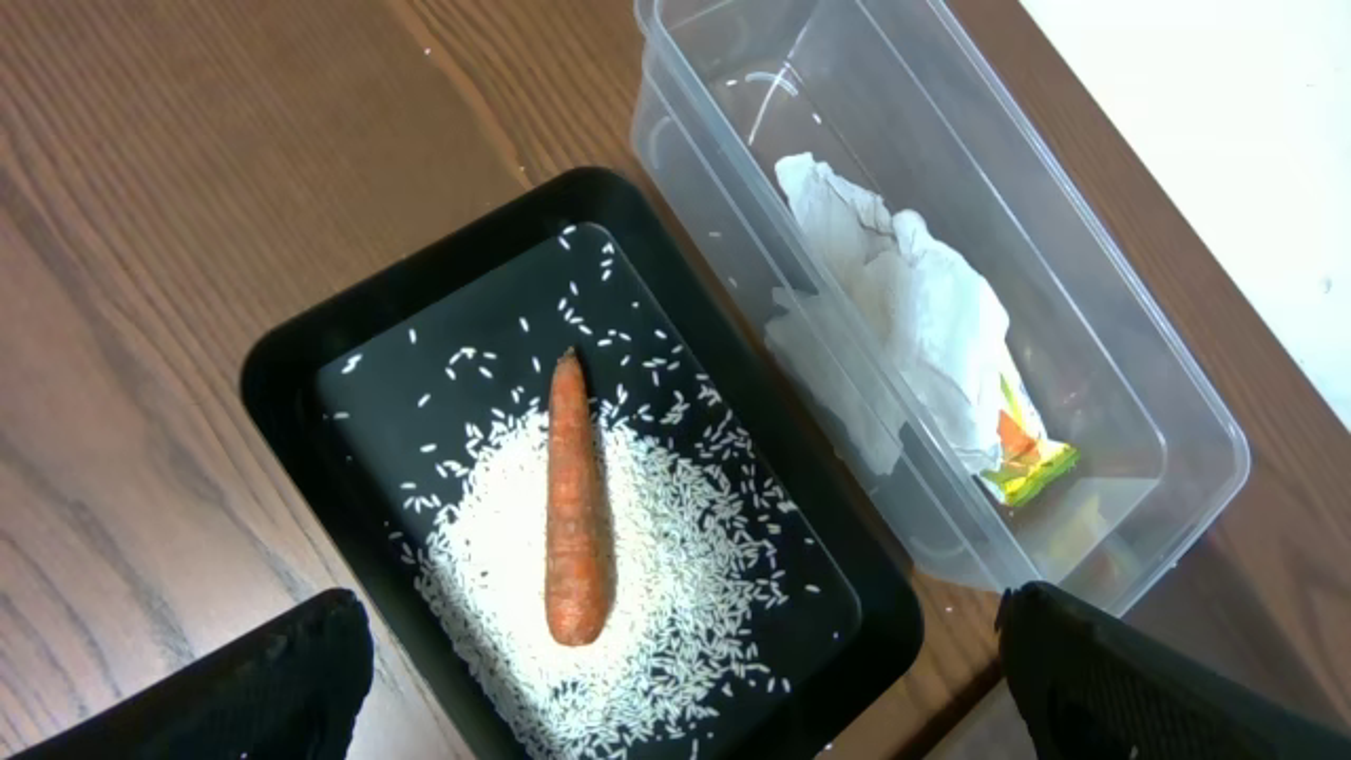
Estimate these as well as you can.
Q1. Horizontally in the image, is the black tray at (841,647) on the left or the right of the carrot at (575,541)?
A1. right

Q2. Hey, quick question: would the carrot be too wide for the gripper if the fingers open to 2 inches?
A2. no

